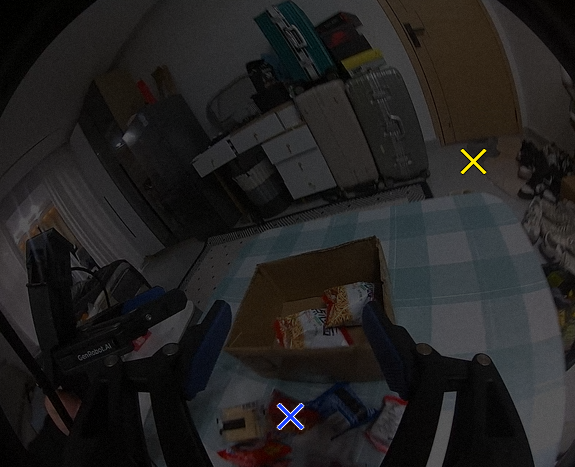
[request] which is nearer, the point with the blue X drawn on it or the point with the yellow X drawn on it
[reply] point with the blue X drawn on it
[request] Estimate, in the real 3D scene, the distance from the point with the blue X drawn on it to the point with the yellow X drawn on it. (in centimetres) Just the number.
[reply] 201.0
